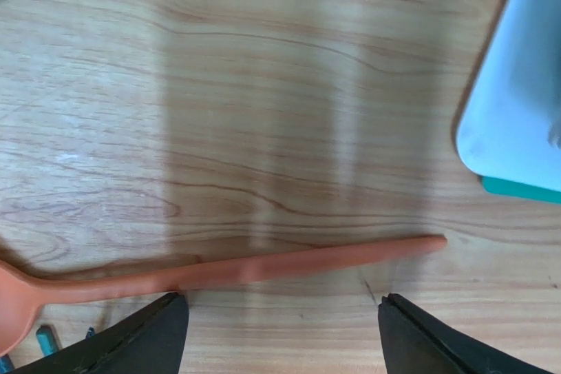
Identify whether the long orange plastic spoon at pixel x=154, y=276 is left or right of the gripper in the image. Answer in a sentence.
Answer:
I'm going with left.
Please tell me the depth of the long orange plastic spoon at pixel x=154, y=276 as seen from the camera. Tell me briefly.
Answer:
Depth: 145 millimeters.
